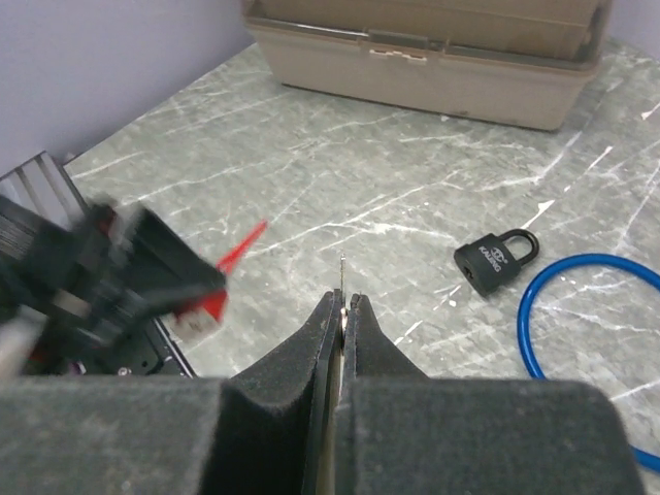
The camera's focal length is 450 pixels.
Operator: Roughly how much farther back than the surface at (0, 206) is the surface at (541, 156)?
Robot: 30.3 centimeters more distance.
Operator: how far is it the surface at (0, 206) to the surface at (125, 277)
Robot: I'd say 6.7 centimeters.
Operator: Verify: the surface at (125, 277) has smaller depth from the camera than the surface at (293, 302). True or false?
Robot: true
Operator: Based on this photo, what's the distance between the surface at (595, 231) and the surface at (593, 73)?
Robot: My estimate is 16.9 centimeters.
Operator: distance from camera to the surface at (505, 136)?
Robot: I'd say 55.5 centimeters.
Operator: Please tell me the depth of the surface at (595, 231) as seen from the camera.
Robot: 47.8 centimeters or so.
